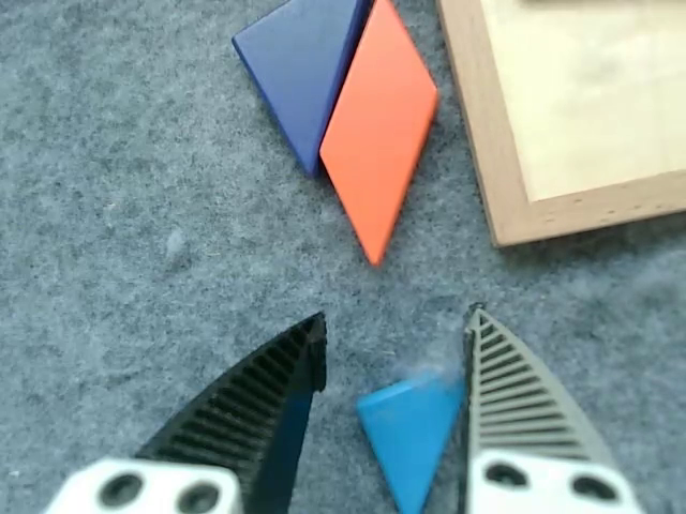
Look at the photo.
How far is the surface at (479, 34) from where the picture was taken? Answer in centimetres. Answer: 12.4 centimetres
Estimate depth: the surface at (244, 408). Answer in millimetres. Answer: 93 millimetres
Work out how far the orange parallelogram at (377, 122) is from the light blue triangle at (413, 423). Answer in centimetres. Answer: 7.7 centimetres
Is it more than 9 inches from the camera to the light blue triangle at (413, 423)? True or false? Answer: false
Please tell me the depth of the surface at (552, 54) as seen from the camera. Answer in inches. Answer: 4.9 inches
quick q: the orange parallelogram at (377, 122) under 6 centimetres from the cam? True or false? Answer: false
